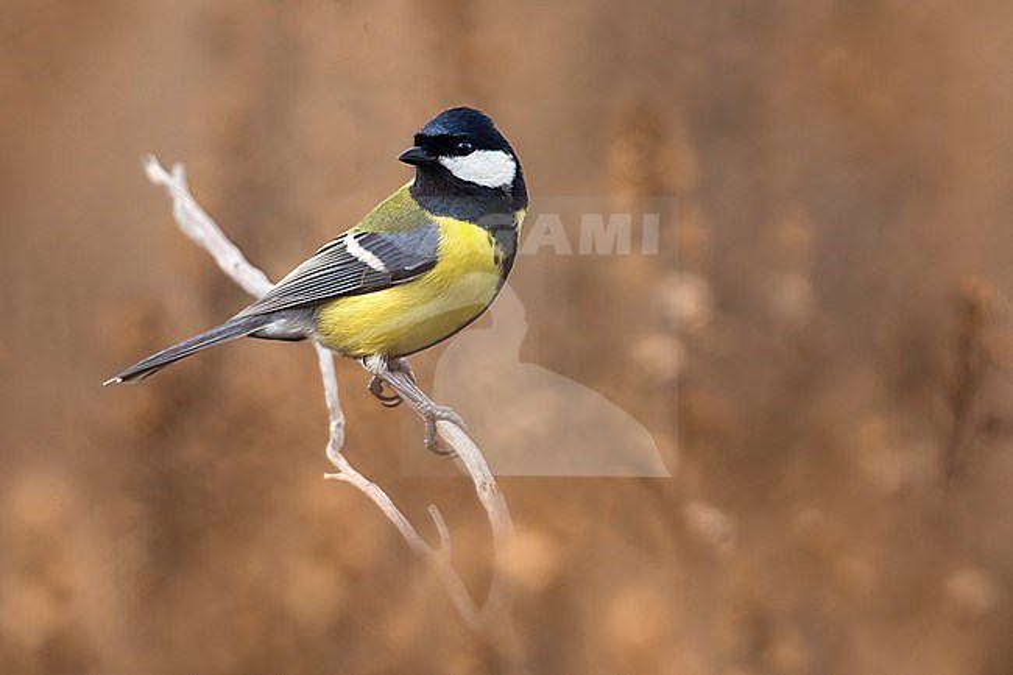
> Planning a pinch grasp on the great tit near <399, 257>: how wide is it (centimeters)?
4.0 cm
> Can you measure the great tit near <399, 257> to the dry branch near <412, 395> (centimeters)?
4.0 cm
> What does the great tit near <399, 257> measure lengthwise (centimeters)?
12.8 cm
